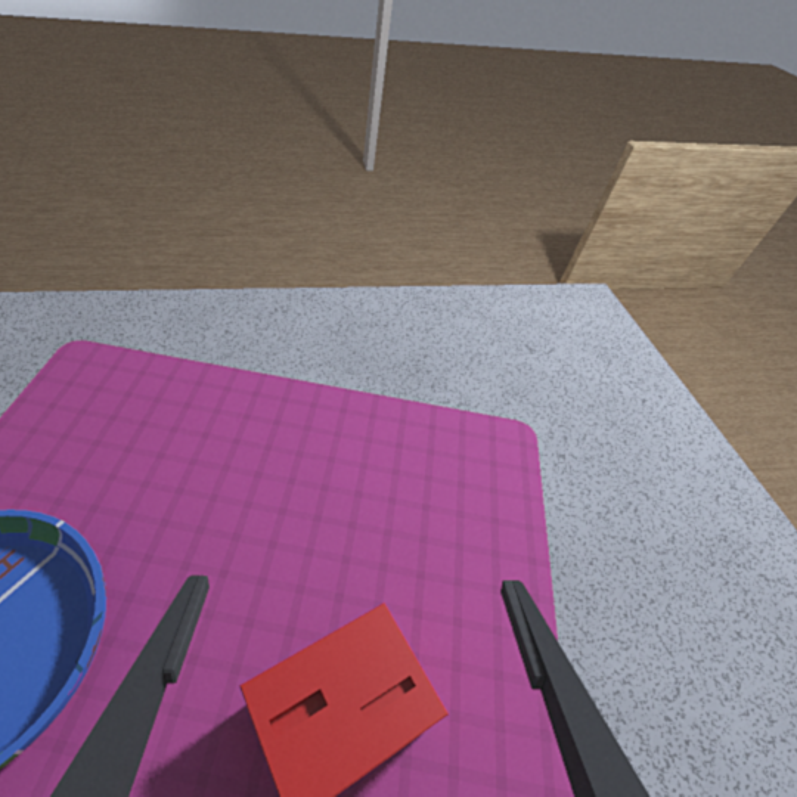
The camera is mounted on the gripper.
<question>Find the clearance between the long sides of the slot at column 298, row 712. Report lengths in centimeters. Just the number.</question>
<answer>0.6</answer>
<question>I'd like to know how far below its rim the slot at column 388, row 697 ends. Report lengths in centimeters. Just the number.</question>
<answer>0.4</answer>
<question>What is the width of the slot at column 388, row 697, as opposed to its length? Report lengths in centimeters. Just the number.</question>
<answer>0.4</answer>
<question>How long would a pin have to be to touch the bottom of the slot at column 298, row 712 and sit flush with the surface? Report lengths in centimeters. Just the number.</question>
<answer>0.6</answer>
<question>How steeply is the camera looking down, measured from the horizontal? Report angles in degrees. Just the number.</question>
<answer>48</answer>
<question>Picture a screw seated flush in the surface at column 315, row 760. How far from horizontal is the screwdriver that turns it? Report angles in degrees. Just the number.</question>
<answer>90</answer>
